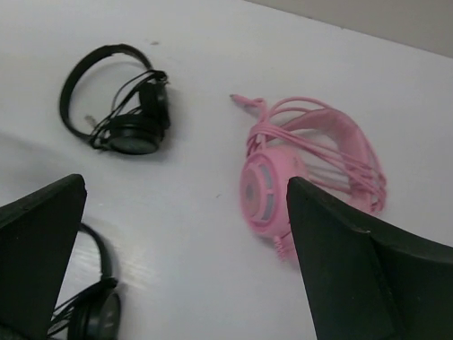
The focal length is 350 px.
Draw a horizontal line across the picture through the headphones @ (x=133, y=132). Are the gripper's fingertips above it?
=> No
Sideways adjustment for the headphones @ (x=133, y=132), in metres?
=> Left 0.074 m
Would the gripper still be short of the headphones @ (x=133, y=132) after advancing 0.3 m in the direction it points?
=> No
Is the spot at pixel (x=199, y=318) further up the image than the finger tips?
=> No
